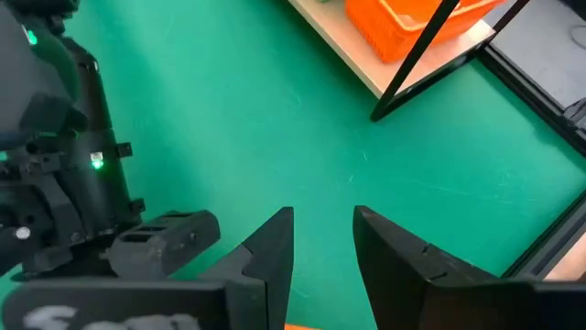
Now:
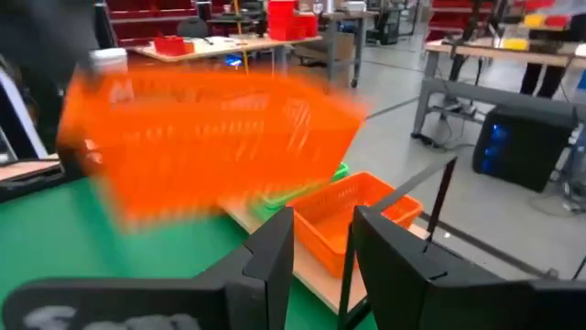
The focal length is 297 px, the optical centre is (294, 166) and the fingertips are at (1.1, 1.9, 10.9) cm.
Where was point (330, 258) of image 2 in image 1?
[389, 39]
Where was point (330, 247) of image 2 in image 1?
[397, 24]
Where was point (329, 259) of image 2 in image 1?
[388, 41]
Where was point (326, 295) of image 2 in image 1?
[372, 79]
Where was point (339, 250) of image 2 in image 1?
[411, 27]
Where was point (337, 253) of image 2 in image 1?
[406, 30]
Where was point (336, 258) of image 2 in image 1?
[402, 36]
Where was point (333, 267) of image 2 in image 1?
[389, 52]
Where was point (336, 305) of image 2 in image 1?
[381, 90]
